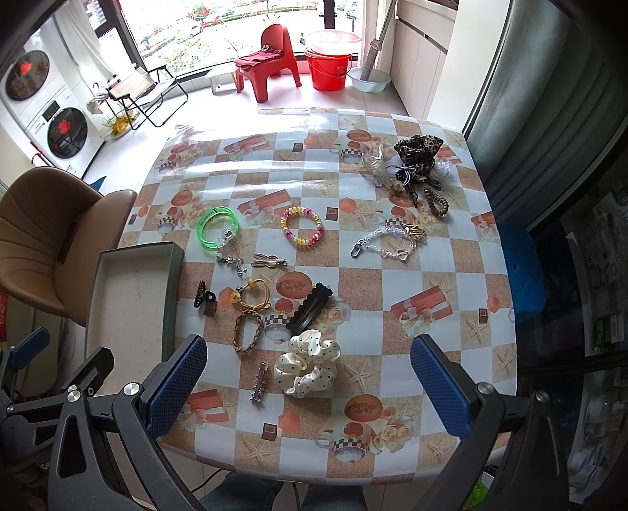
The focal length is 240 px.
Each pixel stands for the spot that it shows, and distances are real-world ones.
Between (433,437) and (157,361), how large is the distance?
17.47 inches

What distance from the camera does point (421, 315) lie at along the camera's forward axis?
329 millimetres

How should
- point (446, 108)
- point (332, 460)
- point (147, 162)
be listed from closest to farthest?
point (332, 460)
point (446, 108)
point (147, 162)

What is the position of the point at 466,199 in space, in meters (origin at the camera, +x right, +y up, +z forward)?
(0.320, 0.140, 0.398)

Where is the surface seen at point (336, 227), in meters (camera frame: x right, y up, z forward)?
(0.047, 0.066, 0.388)

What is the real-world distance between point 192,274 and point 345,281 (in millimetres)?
248

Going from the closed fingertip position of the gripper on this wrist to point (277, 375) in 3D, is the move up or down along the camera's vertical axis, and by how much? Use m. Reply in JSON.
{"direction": "down", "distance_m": 0.103}

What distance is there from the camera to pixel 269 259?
37.2 centimetres

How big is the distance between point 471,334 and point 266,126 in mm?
583

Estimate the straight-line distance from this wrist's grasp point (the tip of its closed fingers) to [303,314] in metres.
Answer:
0.21

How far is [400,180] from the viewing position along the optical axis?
409mm

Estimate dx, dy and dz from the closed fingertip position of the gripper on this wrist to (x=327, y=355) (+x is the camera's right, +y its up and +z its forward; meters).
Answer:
(0.022, -0.065, 0.140)

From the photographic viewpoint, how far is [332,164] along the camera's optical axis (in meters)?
0.44

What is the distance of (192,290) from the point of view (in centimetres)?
36.2

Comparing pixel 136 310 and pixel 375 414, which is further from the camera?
pixel 136 310

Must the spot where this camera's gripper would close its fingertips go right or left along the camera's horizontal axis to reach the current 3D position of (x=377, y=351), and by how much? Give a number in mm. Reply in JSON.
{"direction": "right", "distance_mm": 96}

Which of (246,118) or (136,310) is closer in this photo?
(136,310)

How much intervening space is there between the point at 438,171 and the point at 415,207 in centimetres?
11.3

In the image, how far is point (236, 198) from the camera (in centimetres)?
42.1

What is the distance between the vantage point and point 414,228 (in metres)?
0.38

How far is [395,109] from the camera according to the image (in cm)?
132.9

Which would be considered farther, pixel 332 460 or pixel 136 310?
pixel 136 310

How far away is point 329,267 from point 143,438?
332mm

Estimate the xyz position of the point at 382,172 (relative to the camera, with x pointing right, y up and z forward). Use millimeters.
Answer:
(136, 176, 403)

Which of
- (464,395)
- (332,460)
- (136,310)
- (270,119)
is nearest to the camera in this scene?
(464,395)

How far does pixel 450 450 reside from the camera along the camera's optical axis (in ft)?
0.79

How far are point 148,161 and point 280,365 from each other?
5.723ft
